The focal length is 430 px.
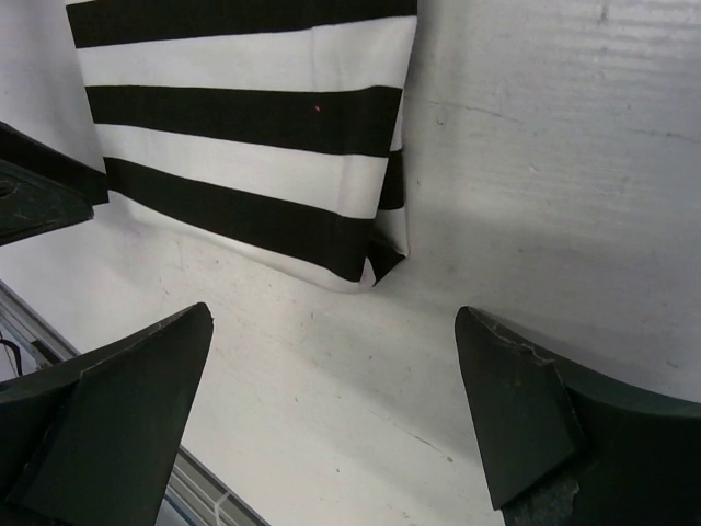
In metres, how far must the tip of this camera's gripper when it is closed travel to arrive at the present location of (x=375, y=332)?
0.035

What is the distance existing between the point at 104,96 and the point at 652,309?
0.903 feet

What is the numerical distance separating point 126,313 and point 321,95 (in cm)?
27.8

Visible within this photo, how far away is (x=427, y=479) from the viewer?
0.187 m

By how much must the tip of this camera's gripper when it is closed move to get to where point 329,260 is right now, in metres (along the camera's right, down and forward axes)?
(-0.002, -0.020, 0.020)

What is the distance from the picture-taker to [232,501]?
349 mm

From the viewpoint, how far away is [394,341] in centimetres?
17.3

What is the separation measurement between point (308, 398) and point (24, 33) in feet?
1.039

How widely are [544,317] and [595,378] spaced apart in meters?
0.048

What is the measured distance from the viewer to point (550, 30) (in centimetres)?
10.6

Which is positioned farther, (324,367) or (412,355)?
(324,367)

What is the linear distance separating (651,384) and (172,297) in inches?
10.36

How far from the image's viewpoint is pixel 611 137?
0.346ft

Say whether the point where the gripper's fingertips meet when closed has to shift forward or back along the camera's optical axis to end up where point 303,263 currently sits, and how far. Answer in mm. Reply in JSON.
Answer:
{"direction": "forward", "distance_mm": 32}

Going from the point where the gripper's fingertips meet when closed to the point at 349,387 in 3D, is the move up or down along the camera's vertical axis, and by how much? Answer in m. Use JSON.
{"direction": "down", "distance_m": 0.038}

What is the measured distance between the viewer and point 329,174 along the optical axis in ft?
0.522

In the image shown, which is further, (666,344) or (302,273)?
(302,273)

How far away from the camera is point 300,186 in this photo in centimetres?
17.0

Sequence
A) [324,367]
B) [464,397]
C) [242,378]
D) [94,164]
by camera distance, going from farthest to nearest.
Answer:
[94,164]
[242,378]
[324,367]
[464,397]

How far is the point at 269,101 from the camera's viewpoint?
0.550 ft

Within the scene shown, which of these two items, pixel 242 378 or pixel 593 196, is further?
pixel 242 378

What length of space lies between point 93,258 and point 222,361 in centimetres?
16.9

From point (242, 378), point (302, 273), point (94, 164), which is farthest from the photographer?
point (94, 164)

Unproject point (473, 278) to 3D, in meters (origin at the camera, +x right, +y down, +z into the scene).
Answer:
(0.041, 0.003, 0.143)

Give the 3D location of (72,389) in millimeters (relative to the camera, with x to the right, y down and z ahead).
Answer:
(-50, 22, 76)

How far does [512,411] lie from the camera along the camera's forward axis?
0.323 ft

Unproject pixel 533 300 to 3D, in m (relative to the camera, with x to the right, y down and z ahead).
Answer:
(0.056, 0.010, 0.132)
